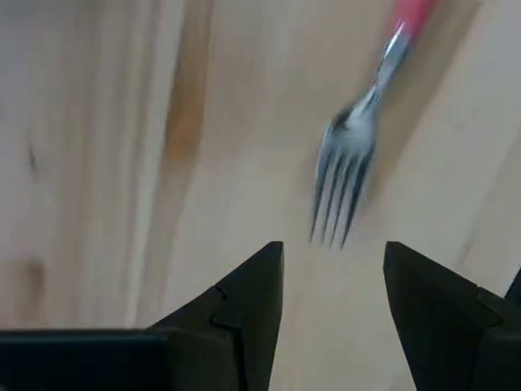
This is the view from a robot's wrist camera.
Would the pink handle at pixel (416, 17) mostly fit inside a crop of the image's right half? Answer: yes
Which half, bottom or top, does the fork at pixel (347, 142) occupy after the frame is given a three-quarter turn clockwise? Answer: top
